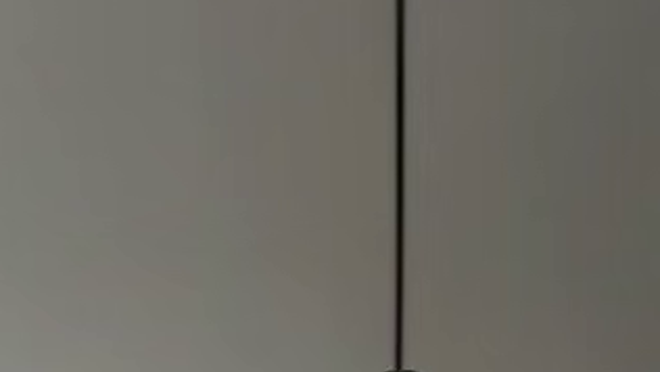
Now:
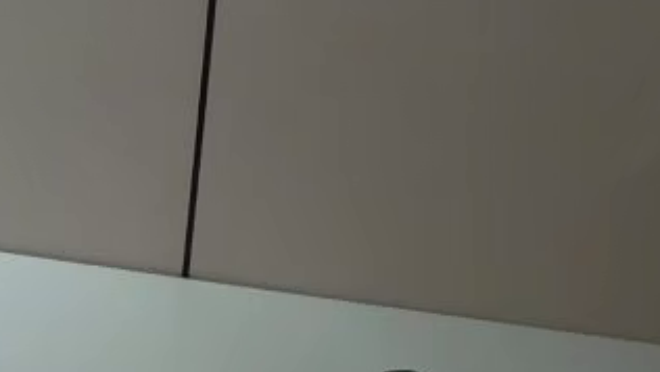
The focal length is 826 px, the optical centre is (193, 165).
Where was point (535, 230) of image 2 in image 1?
out of view
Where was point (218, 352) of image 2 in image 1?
out of view
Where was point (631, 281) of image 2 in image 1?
out of view
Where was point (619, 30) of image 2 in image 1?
out of view
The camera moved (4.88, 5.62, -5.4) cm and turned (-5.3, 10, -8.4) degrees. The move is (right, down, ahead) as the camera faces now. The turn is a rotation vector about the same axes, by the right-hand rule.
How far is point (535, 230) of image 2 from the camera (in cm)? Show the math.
Match in image 1: out of view, so can't triangulate
Depth by eye ~ 48.2 cm
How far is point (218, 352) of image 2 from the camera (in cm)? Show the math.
Match in image 1: out of view, so can't triangulate
Depth by eye ~ 48.2 cm
